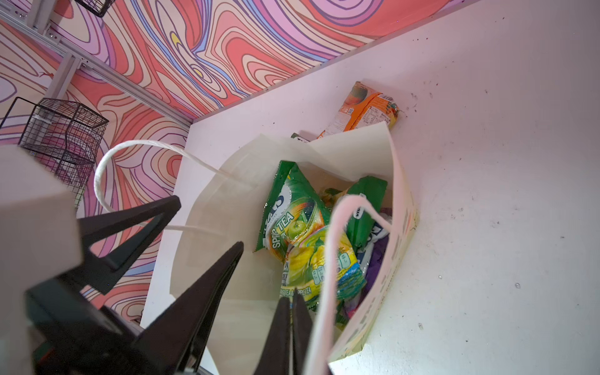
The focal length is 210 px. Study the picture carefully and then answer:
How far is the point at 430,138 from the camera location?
361 mm

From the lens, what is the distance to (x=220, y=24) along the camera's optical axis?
1.749 feet

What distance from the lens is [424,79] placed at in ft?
1.299

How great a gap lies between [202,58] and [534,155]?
29.65 inches

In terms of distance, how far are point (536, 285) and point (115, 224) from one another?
43.1cm

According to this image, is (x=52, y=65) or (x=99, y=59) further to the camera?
(x=99, y=59)

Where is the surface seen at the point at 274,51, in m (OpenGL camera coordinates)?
(-0.038, 0.349, -0.577)

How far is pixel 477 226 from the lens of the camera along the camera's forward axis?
11.60 inches

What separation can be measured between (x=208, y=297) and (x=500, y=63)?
50.4 cm

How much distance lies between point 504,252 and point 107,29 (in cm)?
97.3

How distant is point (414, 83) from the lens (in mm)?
405

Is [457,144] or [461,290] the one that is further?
[457,144]

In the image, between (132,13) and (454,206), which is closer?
(454,206)

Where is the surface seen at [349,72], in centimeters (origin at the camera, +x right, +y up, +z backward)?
(14.8, 25.6, -50.1)

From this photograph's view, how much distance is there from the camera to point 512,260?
26.7 centimetres

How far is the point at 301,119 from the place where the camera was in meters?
0.545

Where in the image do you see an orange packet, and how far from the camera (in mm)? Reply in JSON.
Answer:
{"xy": [366, 107], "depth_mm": 402}

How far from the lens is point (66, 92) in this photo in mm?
632
